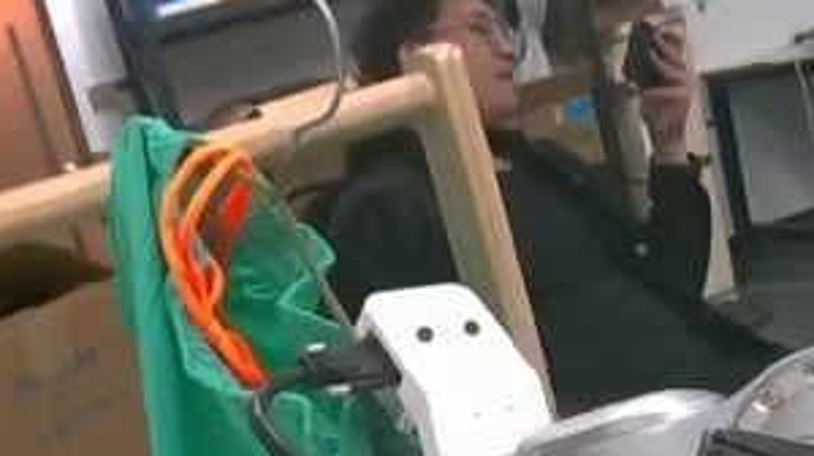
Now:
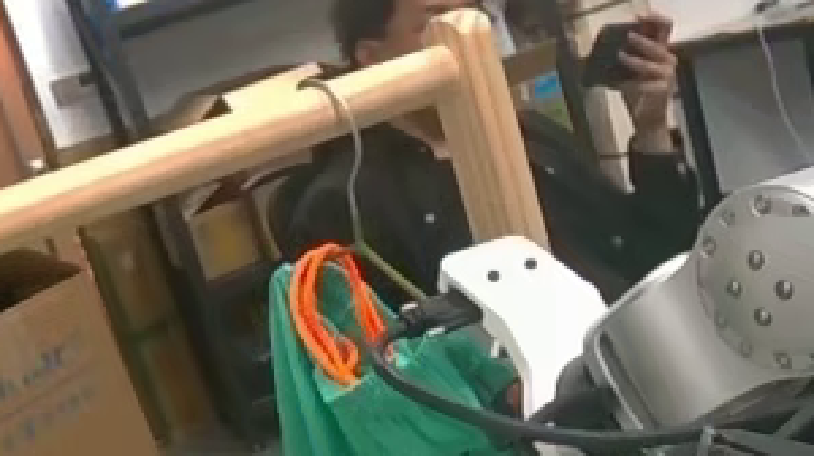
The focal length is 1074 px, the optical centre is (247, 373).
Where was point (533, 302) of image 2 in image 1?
moved
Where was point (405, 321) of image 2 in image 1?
moved
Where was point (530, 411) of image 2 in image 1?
moved
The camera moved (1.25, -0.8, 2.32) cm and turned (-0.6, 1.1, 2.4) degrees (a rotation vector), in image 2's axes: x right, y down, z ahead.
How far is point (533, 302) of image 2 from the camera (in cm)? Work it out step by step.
Same point in image 1: it moved, so can't triangulate
Depth ~ 38.4 cm
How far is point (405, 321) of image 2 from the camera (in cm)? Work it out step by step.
Same point in image 1: it moved, so can't triangulate
Depth ~ 41.2 cm
